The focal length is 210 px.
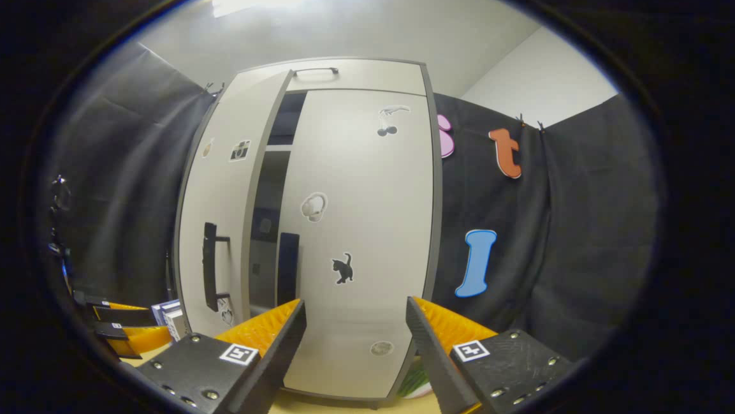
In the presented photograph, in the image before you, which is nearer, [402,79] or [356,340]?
[356,340]

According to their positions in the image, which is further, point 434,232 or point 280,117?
point 280,117

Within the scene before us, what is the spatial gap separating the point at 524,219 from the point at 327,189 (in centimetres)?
82.0

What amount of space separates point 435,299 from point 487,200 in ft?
1.558

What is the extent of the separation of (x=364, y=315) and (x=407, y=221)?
0.610 ft

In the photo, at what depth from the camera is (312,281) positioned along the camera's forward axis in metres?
0.296

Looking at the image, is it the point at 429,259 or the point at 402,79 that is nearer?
the point at 429,259

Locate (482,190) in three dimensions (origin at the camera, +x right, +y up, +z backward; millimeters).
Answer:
(445, 77, -704)

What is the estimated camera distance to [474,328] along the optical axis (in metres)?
0.089

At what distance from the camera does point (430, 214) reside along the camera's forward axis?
31.9 cm

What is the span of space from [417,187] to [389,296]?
8.02 inches

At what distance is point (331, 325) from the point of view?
0.927 ft

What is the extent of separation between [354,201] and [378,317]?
21.8 cm

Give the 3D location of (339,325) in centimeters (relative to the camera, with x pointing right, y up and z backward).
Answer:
(-4.3, -22.0, -28.3)

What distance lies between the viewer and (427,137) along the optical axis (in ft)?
1.123

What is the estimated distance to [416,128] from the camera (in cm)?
34.5

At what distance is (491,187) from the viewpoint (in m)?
0.705

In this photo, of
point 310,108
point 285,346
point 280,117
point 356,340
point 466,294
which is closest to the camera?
point 285,346

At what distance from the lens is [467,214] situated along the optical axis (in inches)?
27.45

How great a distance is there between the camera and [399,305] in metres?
0.293

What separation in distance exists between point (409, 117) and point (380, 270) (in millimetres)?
315

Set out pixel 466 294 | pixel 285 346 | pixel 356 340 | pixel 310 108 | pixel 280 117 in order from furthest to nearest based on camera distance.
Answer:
pixel 466 294
pixel 280 117
pixel 310 108
pixel 356 340
pixel 285 346

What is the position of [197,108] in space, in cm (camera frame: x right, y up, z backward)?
(-78.1, 54.6, -60.0)
